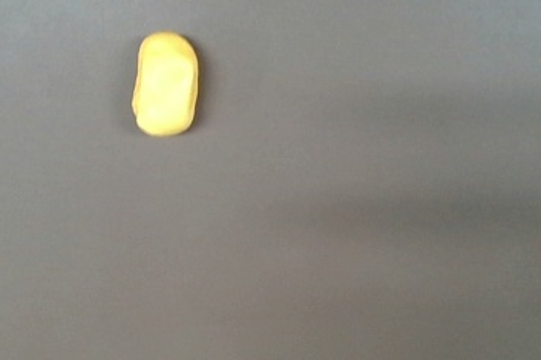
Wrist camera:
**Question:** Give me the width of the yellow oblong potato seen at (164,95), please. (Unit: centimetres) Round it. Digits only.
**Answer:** 5

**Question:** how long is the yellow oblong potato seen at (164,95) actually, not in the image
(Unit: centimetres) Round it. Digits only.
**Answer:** 9

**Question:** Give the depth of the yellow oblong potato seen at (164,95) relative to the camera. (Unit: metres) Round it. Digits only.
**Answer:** 0.52

